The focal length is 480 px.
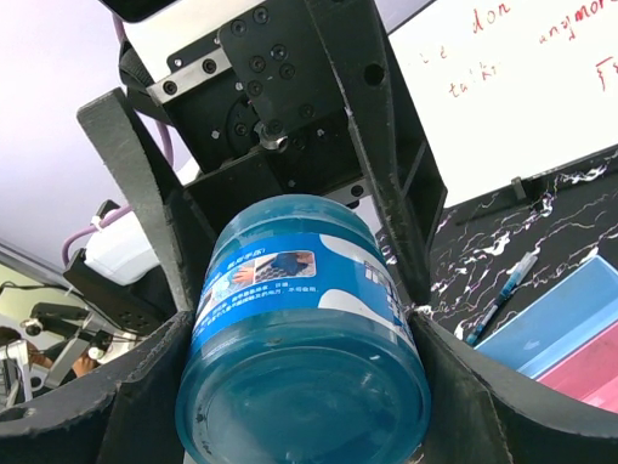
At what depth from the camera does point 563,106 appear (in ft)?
2.031

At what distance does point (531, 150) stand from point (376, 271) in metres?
0.612

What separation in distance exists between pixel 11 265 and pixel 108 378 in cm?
97.0

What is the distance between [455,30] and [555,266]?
1.187 feet

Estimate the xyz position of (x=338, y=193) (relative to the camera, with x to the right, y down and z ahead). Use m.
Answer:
(0.014, -0.018, 0.226)

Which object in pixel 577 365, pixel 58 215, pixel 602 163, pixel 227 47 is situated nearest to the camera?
pixel 227 47

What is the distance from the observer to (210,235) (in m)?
0.221

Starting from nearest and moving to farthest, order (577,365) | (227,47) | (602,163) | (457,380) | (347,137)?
(457,380) < (227,47) < (347,137) < (577,365) < (602,163)

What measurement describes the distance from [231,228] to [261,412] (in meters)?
0.066

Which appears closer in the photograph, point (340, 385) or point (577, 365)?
point (340, 385)

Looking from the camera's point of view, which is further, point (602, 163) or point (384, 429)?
point (602, 163)

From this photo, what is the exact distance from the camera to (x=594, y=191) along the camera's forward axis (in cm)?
60.5

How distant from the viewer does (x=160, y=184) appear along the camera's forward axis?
0.194 m

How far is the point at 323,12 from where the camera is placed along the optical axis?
170 mm

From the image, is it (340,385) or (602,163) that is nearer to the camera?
(340,385)

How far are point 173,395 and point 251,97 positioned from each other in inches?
5.20

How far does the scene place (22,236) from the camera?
0.921 m

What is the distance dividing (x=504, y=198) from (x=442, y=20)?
0.277 metres

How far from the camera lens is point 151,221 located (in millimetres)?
190

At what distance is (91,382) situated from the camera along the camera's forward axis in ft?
0.289

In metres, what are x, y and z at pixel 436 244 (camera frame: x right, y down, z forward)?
(0.208, 0.021, 0.774)

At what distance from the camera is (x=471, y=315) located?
2.102ft

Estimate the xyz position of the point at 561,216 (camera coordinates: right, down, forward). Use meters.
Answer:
(0.332, -0.020, 0.621)
